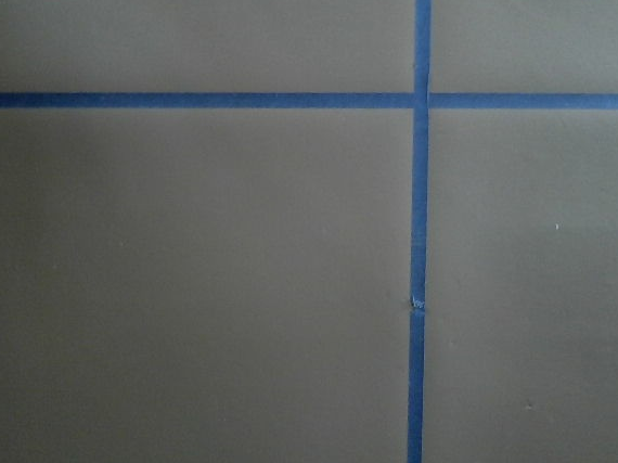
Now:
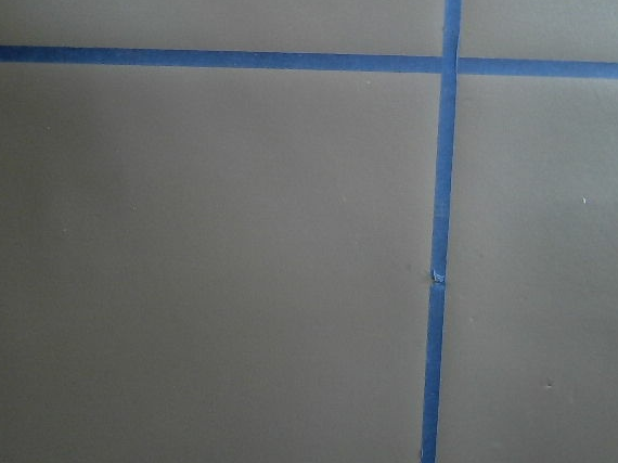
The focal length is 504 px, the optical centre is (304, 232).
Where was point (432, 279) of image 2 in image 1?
[411, 305]
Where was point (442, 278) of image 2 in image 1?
[422, 304]
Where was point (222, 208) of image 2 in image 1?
[207, 243]
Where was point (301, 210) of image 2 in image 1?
[283, 243]
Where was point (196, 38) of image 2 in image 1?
[177, 81]
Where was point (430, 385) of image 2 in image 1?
[414, 409]
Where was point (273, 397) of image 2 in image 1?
[261, 424]
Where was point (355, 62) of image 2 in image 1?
[330, 100]
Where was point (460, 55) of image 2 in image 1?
[431, 91]
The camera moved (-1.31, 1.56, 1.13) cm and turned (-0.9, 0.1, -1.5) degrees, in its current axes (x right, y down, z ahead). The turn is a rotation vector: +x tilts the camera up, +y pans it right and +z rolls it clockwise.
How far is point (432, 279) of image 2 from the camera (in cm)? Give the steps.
In image 1: (411, 305)
Lens distortion: small
Corrected for the turn = (411, 305) rotated by (0.9, -0.1, 1.5) degrees = (408, 300)
Shift in x = 408 − 432 = -24 px
Pixels from centre = 408 − 304 = 104 px
Depth = (focal length × move right − pixels from centre × move ahead) ÷ shift = (504 × (-1.31) − 104 × 1.13) ÷ (-24) = (-660.24 − 117.52) ÷ (-24) = -777.76 ÷ (-24) = 32.4 cm
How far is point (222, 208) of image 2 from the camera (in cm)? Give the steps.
In image 1: (207, 243)
Lens distortion: small
Corrected for the turn = (207, 243) rotated by (0.9, -0.1, 1.5) degrees = (206, 233)
Shift in y = 233 − 208 = 25 px
Pixels from centre = 233 − 232 = 1 px
Depth = (focal length × move down − pixels from centre × move ahead) ÷ shift = (504 × 1.56 − 1 × 1.13) ÷ 25 = (786.24 − 1.13) ÷ 25 = 785.11 ÷ 25 = 31.4 cm
